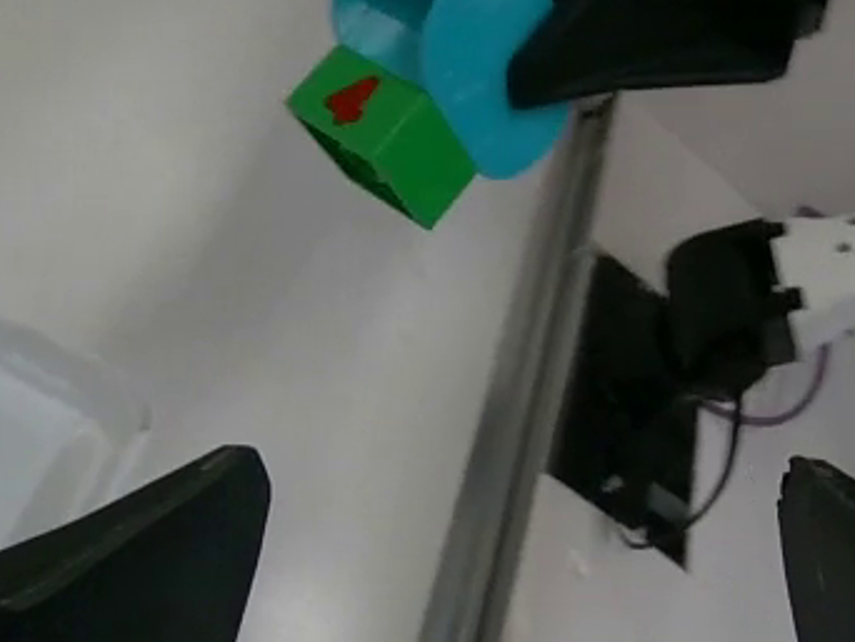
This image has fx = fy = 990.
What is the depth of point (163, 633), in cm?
11.4
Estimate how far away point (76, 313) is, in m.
0.434
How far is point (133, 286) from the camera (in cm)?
45.8
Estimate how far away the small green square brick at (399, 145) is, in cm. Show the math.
Real size: about 4.3 cm
Edge pixels: (315, 67), (456, 198)
Size in pixels = sqrt((456 - 315)^2 + (198 - 67)^2) = 192 px
Distance = focal length * real size / size in pixels = 990 * 4.3 / 192 = 22.2 cm
